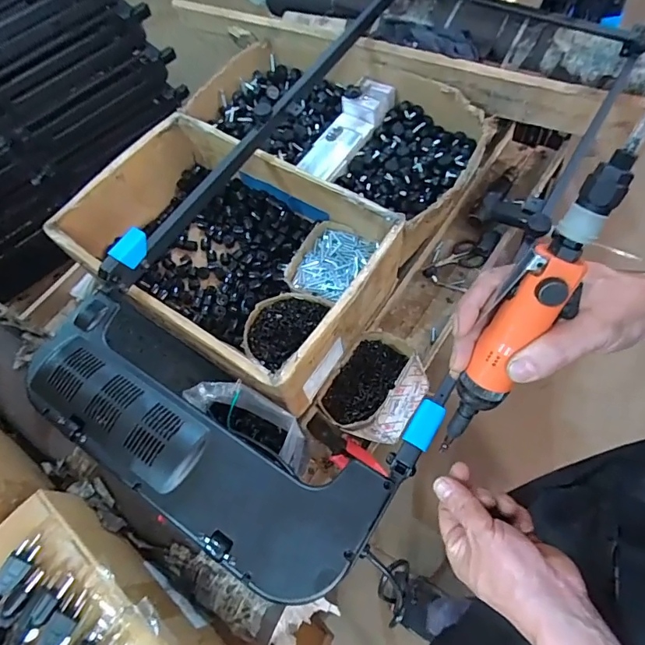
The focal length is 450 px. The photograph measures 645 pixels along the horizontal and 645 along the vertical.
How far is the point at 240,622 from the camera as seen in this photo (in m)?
0.492

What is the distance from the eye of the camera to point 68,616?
0.430 m

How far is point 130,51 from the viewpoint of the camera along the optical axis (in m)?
1.442

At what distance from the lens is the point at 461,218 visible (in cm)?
95.0

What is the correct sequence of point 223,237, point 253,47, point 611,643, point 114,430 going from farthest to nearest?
point 253,47 → point 223,237 → point 114,430 → point 611,643

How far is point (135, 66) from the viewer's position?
57.27 inches

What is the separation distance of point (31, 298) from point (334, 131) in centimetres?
146.4

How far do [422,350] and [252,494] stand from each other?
46.5 cm

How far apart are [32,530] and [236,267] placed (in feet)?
1.812

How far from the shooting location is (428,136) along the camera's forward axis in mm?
947

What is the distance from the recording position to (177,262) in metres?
0.916

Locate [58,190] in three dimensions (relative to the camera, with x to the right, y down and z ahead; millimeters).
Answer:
(-873, -437, 1489)

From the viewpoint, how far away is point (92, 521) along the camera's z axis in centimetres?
52.6

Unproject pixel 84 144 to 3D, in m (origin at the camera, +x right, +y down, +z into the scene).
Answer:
(-0.775, -0.580, 1.465)

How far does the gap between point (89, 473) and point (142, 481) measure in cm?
10.7

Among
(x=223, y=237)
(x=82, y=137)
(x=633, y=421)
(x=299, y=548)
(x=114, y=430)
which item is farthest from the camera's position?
(x=82, y=137)

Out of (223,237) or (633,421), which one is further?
(633,421)

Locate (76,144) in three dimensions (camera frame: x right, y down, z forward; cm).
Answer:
(-79.4, -57.5, 145.3)

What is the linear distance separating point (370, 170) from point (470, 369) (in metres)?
0.674

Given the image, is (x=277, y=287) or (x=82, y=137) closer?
(x=277, y=287)

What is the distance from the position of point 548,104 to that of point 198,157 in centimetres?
71.9

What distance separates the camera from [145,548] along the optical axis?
21.20 inches

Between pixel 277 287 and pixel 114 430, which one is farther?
pixel 277 287
